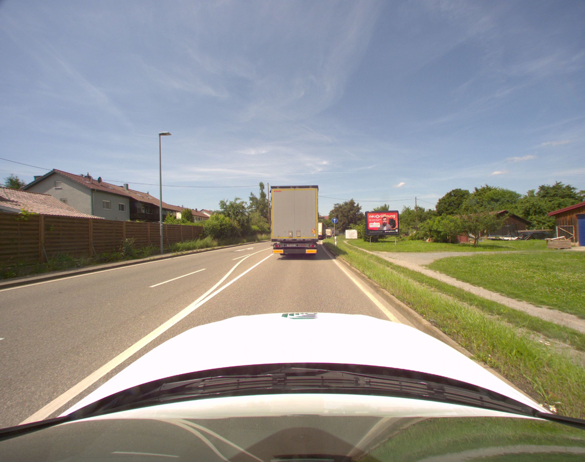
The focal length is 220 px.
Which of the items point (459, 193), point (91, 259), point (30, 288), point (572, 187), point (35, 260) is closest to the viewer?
point (30, 288)

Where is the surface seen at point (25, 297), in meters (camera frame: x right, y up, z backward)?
(-6.59, -1.62, -5.32)

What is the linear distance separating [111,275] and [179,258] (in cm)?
470

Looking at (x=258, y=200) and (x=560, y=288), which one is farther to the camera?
(x=258, y=200)

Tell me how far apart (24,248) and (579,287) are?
17923 mm

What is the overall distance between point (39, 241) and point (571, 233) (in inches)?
1611

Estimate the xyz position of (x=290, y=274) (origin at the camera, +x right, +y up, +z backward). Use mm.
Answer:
(-231, -1572, -7792)

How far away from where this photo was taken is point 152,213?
4206 cm

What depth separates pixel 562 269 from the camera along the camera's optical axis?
346 inches

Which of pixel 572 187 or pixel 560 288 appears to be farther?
pixel 572 187

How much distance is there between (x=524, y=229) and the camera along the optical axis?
3317 cm

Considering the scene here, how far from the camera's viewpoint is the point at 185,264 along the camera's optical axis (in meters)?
10.5

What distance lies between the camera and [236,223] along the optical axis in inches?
1081

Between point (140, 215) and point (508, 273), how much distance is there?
1756 inches

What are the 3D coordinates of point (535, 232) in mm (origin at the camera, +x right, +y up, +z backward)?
(36045, -473, -32988)

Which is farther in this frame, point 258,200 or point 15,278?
point 258,200

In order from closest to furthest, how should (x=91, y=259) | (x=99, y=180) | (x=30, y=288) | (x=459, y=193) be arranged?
(x=30, y=288) → (x=91, y=259) → (x=99, y=180) → (x=459, y=193)

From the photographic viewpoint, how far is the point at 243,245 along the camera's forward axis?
82.4 feet

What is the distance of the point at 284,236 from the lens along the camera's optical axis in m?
11.7

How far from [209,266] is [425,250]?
1908 cm

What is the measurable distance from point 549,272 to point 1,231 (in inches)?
758

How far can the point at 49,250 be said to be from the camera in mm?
8488

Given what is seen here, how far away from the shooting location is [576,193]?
141ft
